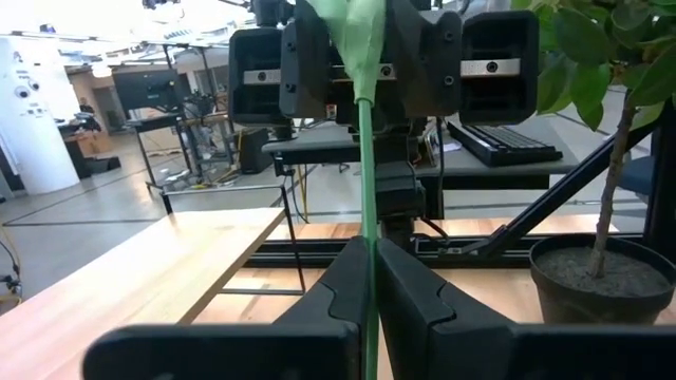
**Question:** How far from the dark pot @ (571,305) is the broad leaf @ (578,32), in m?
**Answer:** Around 0.242 metres, point to point.

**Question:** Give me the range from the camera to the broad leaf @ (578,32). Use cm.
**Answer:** About 23.5 centimetres from the camera.

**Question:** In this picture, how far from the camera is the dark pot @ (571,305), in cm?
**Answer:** Approximately 32.2 centimetres.

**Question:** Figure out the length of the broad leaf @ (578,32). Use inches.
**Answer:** I'd put the broad leaf @ (578,32) at 1.8 inches.

